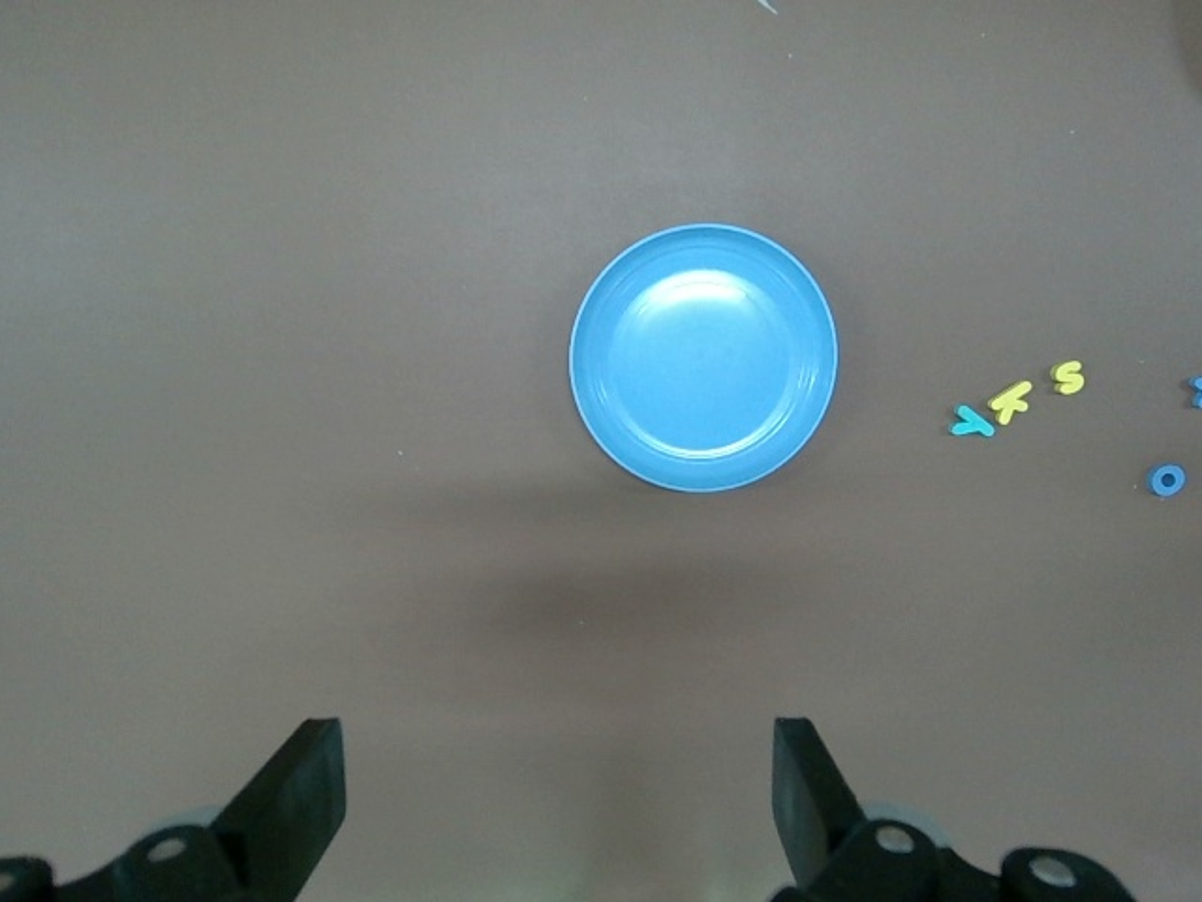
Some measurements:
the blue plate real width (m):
0.197
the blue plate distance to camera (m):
0.556
